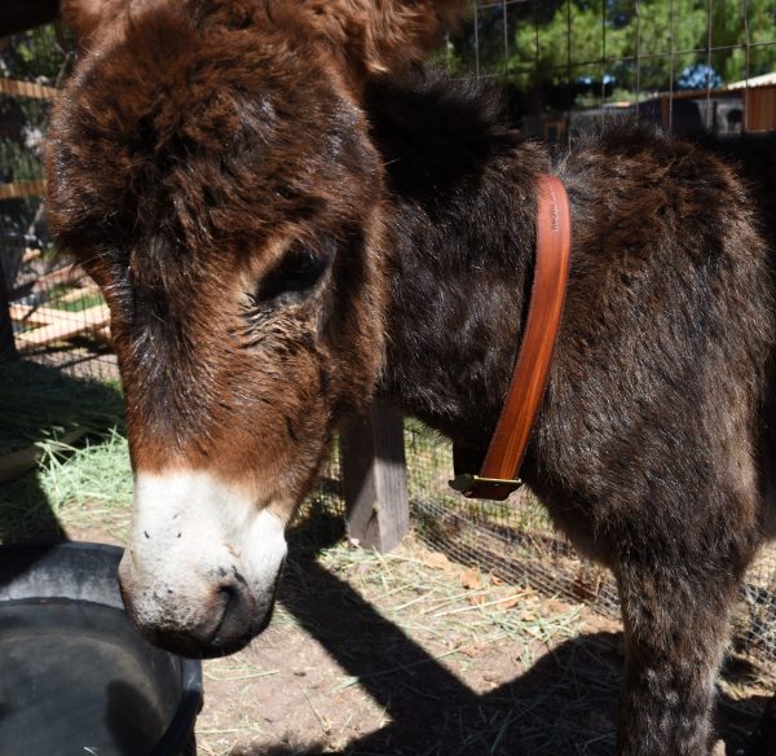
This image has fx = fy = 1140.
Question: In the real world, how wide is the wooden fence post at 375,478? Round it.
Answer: around 9 cm

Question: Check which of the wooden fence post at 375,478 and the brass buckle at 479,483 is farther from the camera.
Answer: the wooden fence post

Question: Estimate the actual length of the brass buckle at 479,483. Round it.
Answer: around 6 cm

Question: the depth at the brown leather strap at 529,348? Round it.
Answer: around 87 cm

